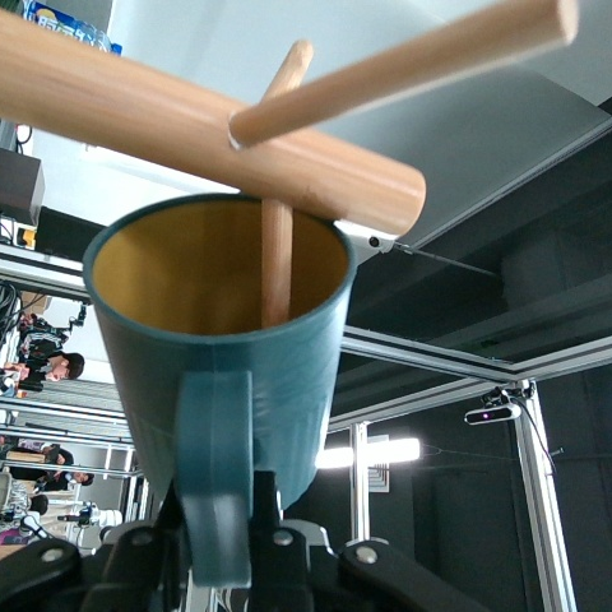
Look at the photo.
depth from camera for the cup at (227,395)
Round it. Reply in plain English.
The distance between the lens and the cup at (227,395) is 0.11 metres.
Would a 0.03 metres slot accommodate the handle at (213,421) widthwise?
Yep.
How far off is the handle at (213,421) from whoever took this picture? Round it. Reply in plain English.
The handle at (213,421) has a depth from the camera of 0.11 metres.
